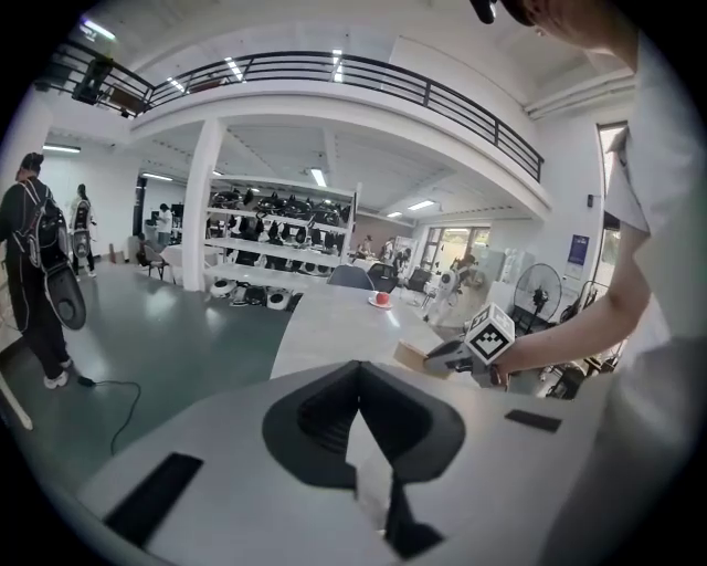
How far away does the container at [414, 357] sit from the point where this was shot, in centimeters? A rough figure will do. Roughly 38 centimeters.
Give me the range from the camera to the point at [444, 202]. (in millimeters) The point at [444, 202] sits about 3656 millimeters away.
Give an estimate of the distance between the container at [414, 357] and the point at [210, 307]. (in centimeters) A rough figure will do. Around 231 centimeters, point to point.
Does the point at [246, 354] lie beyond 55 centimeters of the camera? yes
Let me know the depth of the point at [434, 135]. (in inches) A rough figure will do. 60 inches or so.
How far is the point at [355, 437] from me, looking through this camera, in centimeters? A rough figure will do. Somewhere near 27 centimeters.
